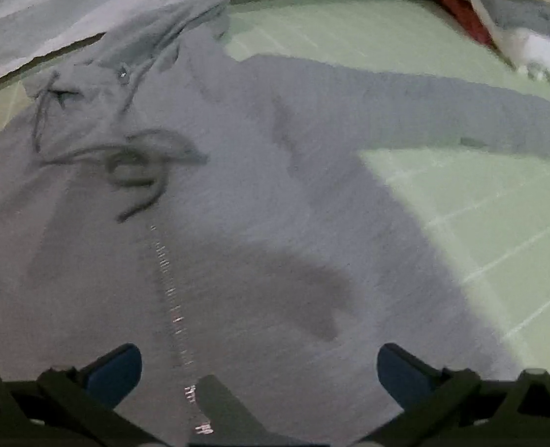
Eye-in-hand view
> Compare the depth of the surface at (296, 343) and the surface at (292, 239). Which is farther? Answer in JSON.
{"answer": "surface at (292, 239)"}
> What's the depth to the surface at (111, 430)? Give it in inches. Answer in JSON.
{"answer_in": 2.2}
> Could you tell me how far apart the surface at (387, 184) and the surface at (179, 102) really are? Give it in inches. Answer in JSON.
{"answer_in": 6.8}
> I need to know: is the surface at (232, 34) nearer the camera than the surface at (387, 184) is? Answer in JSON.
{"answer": false}
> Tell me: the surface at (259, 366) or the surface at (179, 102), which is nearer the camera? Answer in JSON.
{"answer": "surface at (259, 366)"}
